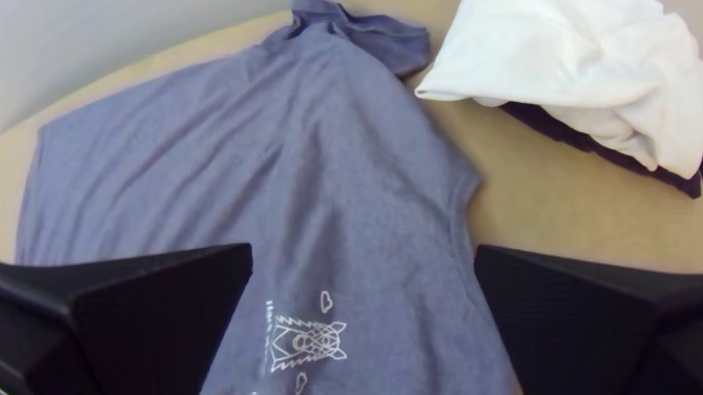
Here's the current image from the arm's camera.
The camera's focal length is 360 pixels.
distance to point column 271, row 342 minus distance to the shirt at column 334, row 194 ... -41 millimeters.
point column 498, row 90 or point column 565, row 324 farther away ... Point column 498, row 90.
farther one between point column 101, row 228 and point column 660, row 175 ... Point column 101, row 228.
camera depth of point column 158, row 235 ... 314 millimeters.
